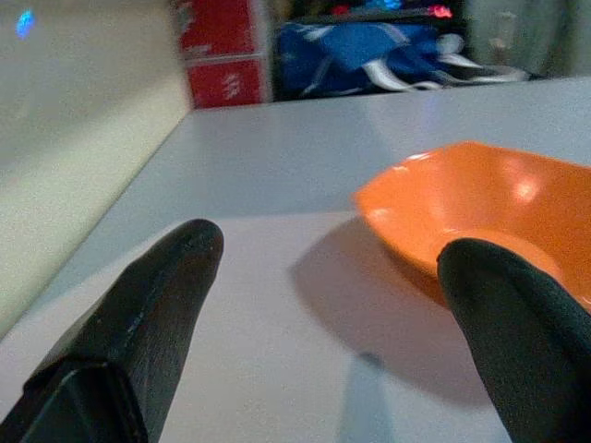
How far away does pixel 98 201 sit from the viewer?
396 millimetres

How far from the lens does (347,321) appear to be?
24.4 cm

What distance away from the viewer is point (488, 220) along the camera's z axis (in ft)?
0.968

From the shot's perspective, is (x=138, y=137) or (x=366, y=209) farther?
(x=138, y=137)

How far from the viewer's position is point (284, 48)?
0.810m

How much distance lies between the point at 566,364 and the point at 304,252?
9.93 inches

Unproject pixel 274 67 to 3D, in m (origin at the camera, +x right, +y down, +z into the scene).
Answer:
(-0.058, -0.336, 0.826)

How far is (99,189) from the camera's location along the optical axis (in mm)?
400

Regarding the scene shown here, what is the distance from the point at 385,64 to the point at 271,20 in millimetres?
283

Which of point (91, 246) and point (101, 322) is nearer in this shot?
point (101, 322)

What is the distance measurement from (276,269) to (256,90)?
536 mm

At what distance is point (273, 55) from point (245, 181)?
501 mm

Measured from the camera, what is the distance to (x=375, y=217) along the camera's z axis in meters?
0.259

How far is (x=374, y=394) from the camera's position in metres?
0.198

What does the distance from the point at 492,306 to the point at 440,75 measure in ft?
2.831

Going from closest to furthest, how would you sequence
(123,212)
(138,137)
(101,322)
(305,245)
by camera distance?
(101,322)
(305,245)
(123,212)
(138,137)

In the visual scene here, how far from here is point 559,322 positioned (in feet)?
0.208

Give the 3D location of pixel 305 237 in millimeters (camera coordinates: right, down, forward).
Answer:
(4, 15, 326)

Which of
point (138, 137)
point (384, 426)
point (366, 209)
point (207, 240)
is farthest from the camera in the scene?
point (138, 137)

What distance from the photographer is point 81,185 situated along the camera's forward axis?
369 millimetres

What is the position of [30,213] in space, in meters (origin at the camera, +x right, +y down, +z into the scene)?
(-0.218, -0.005, 0.299)

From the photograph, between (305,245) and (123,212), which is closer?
(305,245)

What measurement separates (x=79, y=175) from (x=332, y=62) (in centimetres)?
58.2
